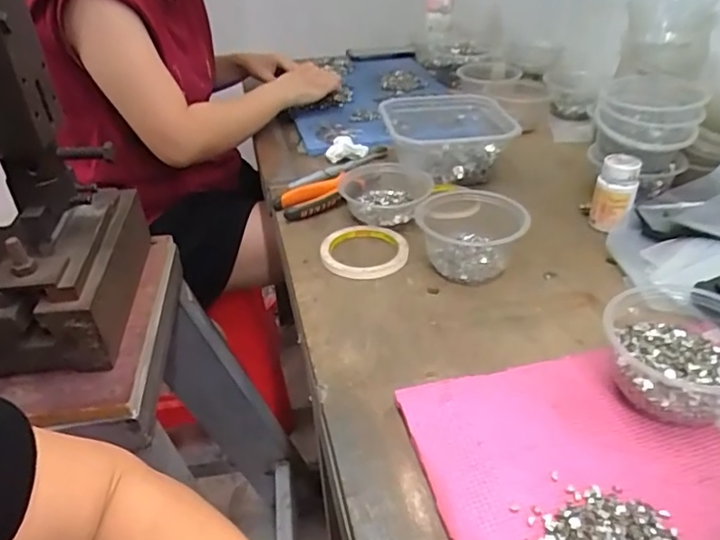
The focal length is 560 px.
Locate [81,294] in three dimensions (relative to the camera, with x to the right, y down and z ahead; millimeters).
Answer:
(-252, 23, 516)

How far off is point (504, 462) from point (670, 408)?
125mm

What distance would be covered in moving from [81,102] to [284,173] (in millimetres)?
316

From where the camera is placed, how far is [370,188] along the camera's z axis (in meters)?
0.715

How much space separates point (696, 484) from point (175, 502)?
33.5 cm

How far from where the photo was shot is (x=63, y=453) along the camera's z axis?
31.1 cm

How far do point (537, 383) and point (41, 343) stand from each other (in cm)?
44.2

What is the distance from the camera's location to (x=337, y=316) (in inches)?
21.49

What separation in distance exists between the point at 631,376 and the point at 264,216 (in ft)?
2.219

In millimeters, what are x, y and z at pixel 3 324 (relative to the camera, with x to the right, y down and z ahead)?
(-317, 49, 509)

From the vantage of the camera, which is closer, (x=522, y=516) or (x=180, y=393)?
(x=522, y=516)

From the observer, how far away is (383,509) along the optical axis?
0.380 meters

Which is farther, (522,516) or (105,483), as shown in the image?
(522,516)

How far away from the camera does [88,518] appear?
11.95 inches

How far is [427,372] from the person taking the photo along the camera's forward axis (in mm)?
475

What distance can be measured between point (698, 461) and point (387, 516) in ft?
0.724

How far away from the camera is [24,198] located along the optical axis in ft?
1.753

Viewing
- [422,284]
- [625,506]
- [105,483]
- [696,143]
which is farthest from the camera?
[696,143]

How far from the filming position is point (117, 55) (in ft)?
2.519

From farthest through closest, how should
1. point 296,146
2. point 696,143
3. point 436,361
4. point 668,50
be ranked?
point 296,146
point 668,50
point 696,143
point 436,361

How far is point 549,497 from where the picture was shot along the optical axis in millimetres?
367

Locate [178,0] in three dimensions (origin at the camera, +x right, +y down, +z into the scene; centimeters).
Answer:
(-29.2, -43.6, 91.7)
